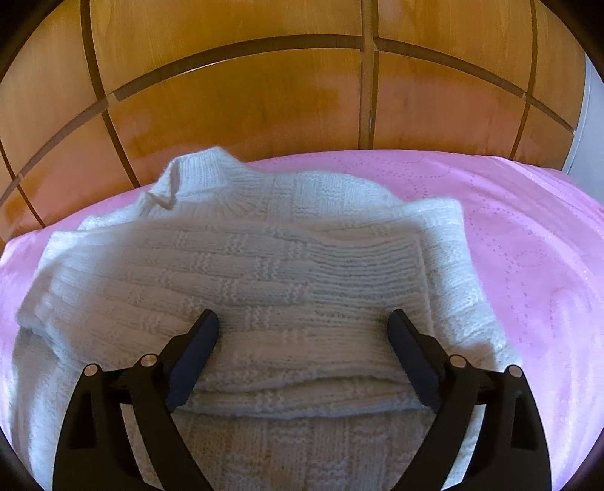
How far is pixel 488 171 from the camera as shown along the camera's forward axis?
0.271 metres

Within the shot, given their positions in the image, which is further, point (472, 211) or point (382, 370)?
point (472, 211)

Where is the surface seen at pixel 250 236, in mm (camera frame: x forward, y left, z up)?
(142, 32, 11)

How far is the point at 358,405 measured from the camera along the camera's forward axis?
0.079m

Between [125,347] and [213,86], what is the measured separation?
297mm

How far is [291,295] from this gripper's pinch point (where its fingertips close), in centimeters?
2.2

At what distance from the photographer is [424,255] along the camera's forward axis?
125 mm

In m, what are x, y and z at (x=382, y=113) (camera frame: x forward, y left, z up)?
(0.279, -0.117, 0.203)

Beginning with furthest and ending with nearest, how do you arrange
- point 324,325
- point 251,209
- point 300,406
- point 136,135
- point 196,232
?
1. point 136,135
2. point 251,209
3. point 196,232
4. point 324,325
5. point 300,406

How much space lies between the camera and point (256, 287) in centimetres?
11.9

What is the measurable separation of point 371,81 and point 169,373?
0.356 m

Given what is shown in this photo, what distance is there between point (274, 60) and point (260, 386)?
320 millimetres

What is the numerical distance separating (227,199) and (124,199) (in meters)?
0.221

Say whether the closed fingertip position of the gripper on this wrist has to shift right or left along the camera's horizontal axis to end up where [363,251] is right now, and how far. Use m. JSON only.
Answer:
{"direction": "right", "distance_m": 0.034}

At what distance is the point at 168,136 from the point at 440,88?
1.349 feet

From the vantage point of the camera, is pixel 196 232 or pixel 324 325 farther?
pixel 196 232

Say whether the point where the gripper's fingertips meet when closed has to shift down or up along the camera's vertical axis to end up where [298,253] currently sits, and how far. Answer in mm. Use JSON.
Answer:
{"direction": "up", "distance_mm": 37}

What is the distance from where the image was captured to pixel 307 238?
0.137 meters

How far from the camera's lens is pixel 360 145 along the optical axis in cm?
31.8

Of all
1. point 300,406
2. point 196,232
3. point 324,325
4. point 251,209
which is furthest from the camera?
point 251,209

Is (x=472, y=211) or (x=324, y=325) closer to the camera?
(x=324, y=325)

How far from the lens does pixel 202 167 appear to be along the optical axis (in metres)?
0.209

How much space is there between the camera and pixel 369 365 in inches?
3.43

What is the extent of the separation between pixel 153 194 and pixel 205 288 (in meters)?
0.158

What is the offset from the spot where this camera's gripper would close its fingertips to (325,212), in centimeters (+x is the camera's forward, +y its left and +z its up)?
(4.4, -1.6, 6.7)

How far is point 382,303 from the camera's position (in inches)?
4.41

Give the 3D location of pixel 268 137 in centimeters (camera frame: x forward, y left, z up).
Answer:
(29.5, 4.6, 16.3)
